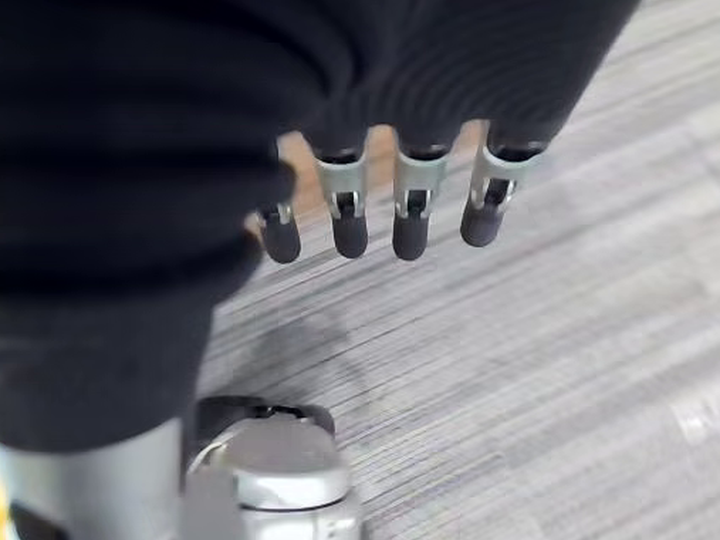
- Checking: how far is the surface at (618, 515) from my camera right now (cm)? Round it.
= 56
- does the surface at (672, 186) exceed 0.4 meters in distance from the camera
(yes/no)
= yes
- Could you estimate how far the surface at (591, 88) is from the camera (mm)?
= 719
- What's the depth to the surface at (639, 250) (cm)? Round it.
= 66
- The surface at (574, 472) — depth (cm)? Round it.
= 58
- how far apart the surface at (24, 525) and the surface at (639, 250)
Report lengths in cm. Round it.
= 74
